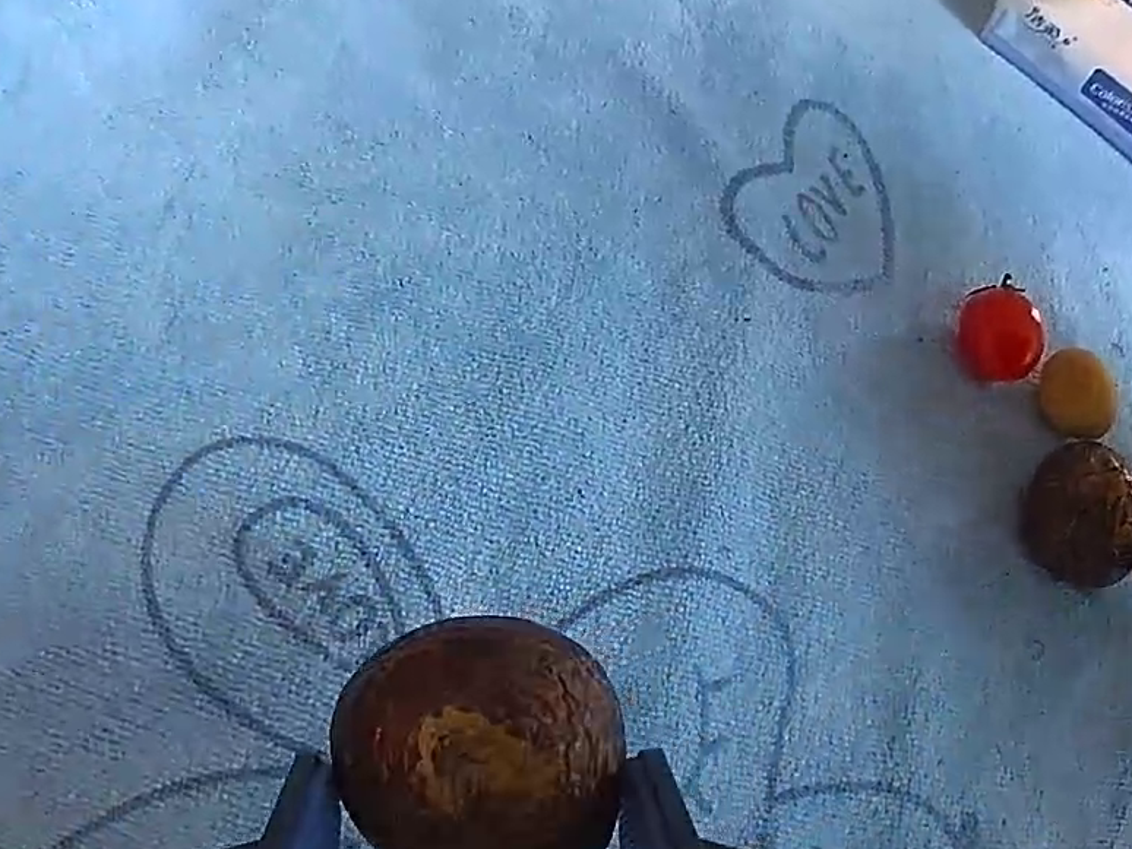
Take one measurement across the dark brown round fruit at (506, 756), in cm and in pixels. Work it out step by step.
Real size ≈ 3.9 cm
Edge pixels: (331, 756), (623, 756)
Size in pixels = 623 - 331 = 292 px
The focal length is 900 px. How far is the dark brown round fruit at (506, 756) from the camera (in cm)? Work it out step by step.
Distance from the camera = focal length × real size / size in pixels = 900 × 3.9 / 292 = 12.0 cm
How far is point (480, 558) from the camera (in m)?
0.193
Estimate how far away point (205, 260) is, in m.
0.205
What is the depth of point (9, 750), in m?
0.161
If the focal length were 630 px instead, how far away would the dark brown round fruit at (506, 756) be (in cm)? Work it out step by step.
Distance from the camera = focal length × real size / size in pixels = 630 × 3.9 / 292 = 8.4 cm
